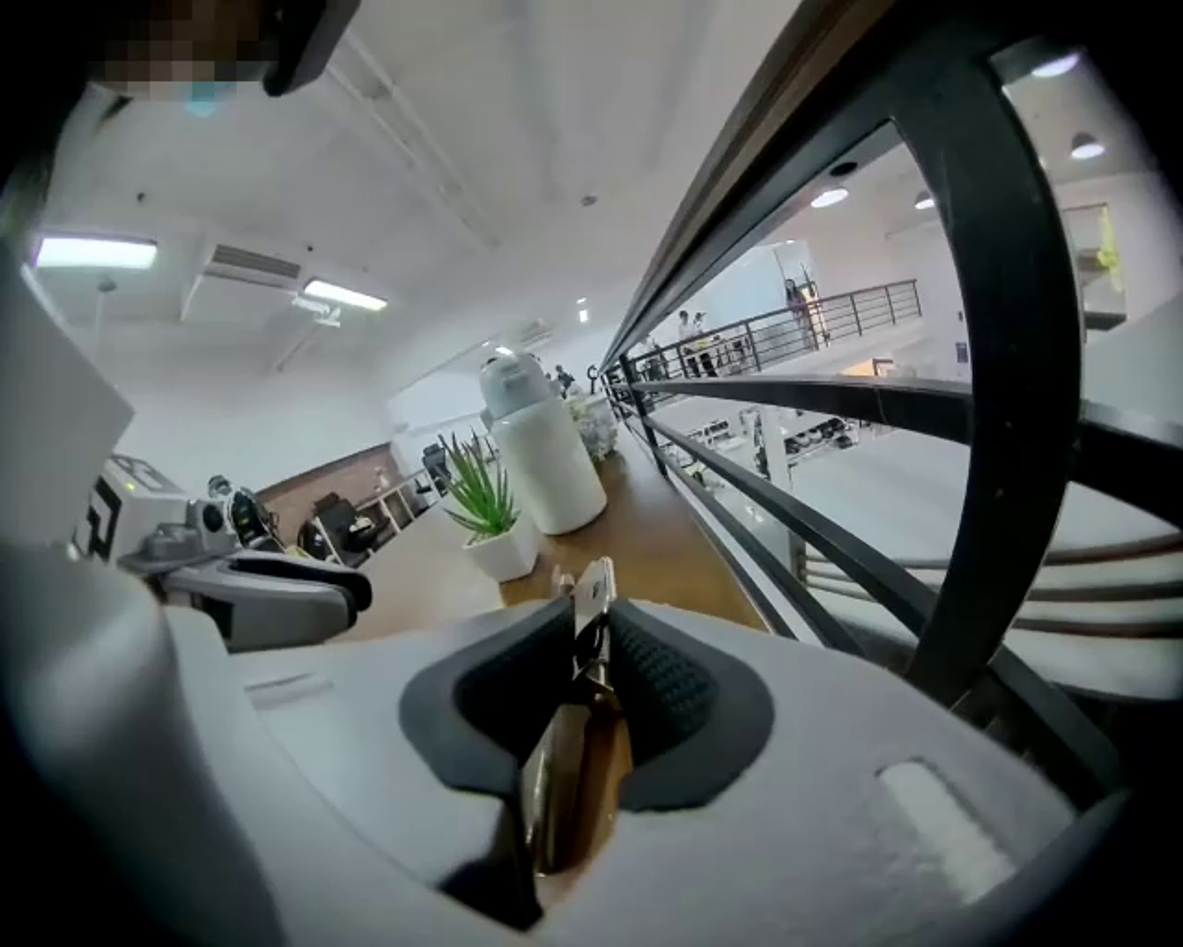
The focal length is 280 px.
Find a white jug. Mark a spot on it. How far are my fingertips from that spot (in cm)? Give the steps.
Where the fingertips would meet: pixel (571, 600), depth: about 10.7 cm
White jug: pixel (542, 444), depth: about 24.2 cm
Ahead = object depth - fingertip depth = 24.2 - 10.7 = 13.5 cm
Right of the fingertips: about -3.3 cm
Down from the fingertips: about -7.3 cm
Total distance = sqrt(ahead^2 + right^2 + down^2) = sqrt(13.5^2 + (-3.3)^2 + (-7.3)^2) = 15.7 cm
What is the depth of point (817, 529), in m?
0.282
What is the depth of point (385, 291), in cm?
307.7
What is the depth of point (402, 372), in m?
4.125
